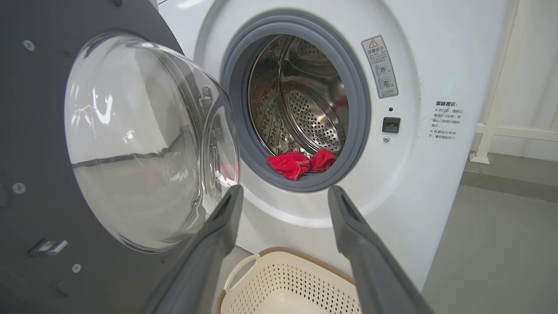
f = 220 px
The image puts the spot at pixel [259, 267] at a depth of 498 mm.
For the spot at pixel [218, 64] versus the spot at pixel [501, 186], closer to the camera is the spot at pixel [218, 64].
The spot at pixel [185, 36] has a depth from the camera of 450 mm.
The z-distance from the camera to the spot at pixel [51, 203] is 144 mm.
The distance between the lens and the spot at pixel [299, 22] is 321 mm.
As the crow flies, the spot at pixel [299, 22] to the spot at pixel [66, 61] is 285 mm.
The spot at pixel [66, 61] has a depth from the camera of 161 mm.
